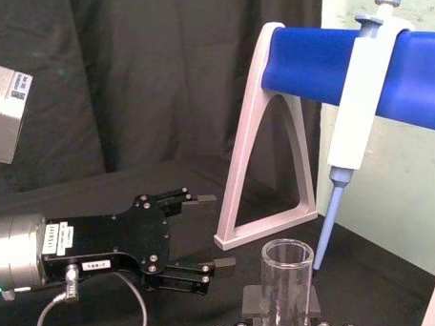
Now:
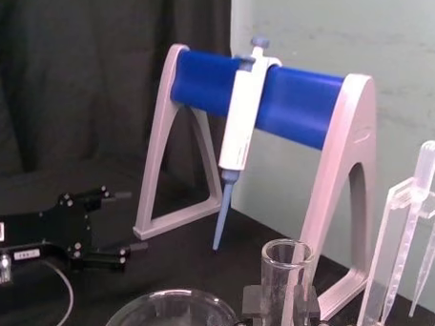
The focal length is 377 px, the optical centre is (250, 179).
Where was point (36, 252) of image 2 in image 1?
[106, 263]
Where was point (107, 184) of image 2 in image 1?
[188, 186]
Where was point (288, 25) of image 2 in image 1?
hidden
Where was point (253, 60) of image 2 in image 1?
[379, 22]
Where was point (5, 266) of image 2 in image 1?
[71, 278]
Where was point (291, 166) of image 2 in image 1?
[389, 171]
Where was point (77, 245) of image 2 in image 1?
[153, 257]
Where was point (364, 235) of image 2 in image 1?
out of view
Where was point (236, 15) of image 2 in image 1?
[327, 2]
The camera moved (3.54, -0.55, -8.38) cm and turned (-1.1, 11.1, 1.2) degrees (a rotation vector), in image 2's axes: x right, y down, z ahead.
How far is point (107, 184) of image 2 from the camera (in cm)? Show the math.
In image 1: (188, 186)
Lens distortion: small
With the camera's turn undone = (188, 186) rotated by (1.1, -11.1, -1.2) degrees = (110, 181)
Disparity in x = 110 − 107 = 3 px, too small to triangulate
Estimated depth ≈ 71.1 cm
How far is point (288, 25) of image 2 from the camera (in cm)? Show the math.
In image 1: hidden, so can't triangulate
Estimated depth ≈ 82.0 cm
